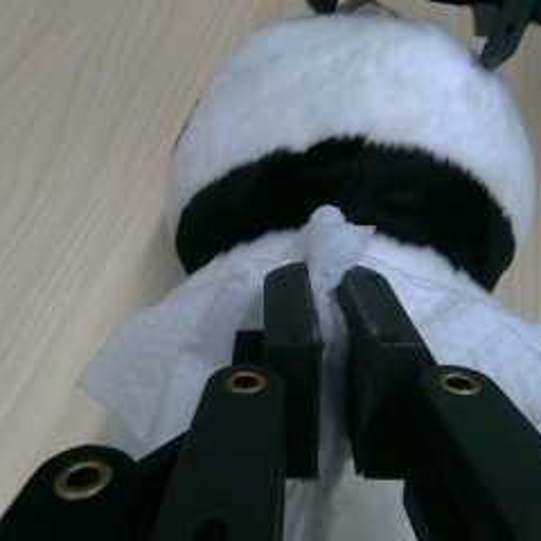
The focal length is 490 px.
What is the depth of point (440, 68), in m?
0.16
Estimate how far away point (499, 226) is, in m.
0.16
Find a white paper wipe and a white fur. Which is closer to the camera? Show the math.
White paper wipe: pixel (465, 341), depth: about 9.7 cm
White fur: pixel (375, 77), depth: about 15.6 cm
Comparison: 9.7 < 15.6
Answer: white paper wipe
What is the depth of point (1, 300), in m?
0.25
